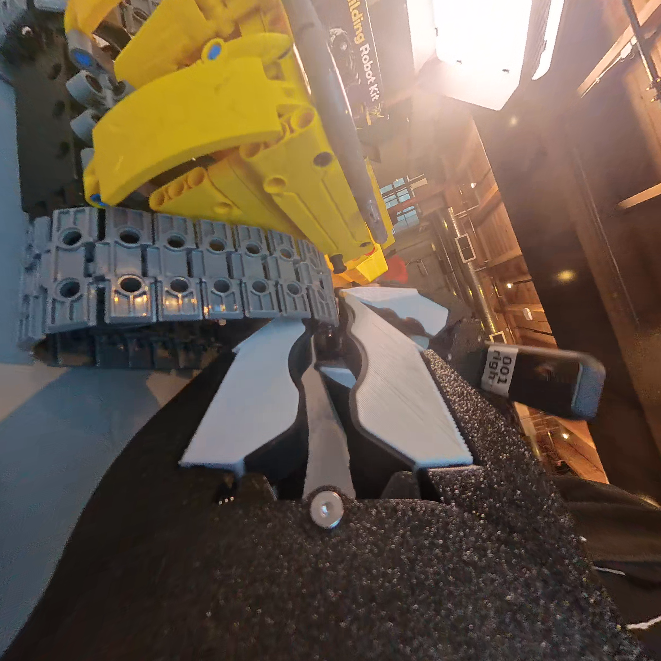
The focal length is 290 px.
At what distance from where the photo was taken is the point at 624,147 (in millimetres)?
2792

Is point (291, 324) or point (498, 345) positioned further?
point (498, 345)

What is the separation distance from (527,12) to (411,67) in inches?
10.86

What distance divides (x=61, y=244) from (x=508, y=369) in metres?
0.268

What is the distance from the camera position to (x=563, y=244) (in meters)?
3.347

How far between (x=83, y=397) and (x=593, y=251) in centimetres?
446.2

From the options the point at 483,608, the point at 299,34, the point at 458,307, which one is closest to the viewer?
the point at 483,608

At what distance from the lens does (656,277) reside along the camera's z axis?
9.635ft

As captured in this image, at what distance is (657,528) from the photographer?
258mm

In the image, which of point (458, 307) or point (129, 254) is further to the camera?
point (458, 307)

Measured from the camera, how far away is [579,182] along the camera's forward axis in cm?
317.3

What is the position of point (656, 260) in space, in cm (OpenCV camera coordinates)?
(332.3, -71.8, 288.4)

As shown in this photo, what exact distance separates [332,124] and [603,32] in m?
4.557

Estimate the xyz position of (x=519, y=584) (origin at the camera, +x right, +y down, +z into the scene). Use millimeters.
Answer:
(28, 38, 44)

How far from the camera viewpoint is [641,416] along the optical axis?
3.172m

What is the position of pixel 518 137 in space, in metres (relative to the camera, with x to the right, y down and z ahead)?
(2.233, -2.303, 3.351)

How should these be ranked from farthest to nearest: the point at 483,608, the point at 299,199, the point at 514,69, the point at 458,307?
the point at 514,69, the point at 458,307, the point at 299,199, the point at 483,608

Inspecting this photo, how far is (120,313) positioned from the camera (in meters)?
0.076

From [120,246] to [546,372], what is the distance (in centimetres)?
24.7

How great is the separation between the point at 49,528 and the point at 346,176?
0.137m

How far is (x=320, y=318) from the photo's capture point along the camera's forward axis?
0.369ft

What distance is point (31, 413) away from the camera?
8.9 cm
